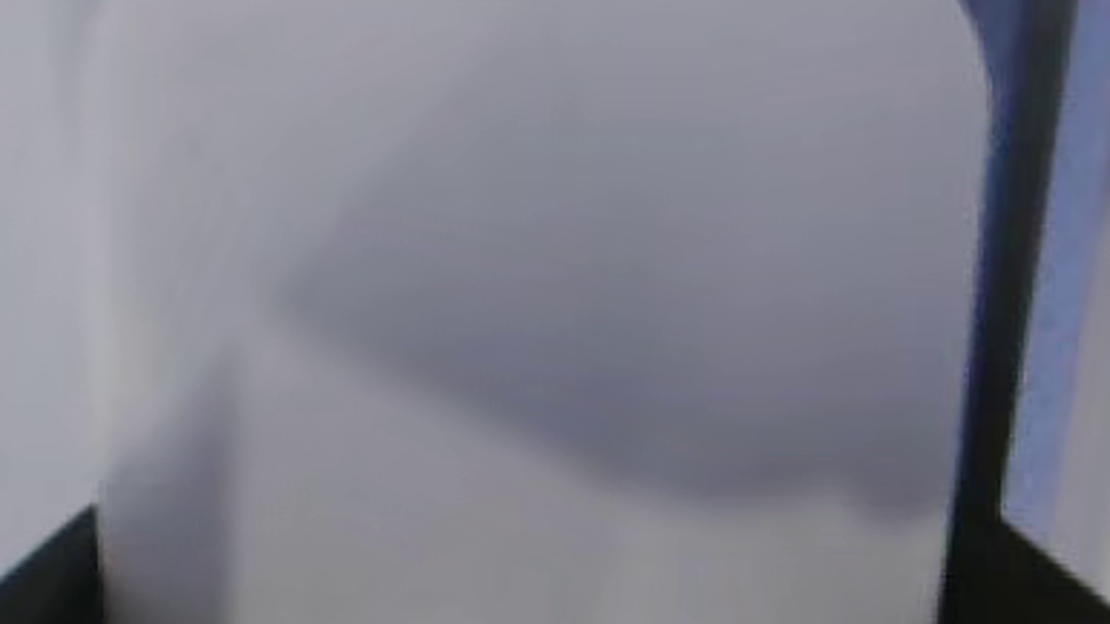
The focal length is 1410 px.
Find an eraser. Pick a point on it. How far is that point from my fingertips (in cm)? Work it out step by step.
Where the fingertips would meet: at (519, 585), depth ≈ 12.1 cm
Eraser: at (527, 312), depth ≈ 9.9 cm
Forward = object depth - fingertip depth = 9.9 - 12.1 = -2.2 cm
Right of the fingertips ≈ 0.1 cm
Down from the fingertips ≈ -2.4 cm
Straight-line distance = √(forward² + right² + down²) = √((-2.2)² + 0.1² + (-2.4)²) = 3.3 cm
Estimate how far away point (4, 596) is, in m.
0.10
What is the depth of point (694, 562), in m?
0.10
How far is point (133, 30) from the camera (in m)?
0.10
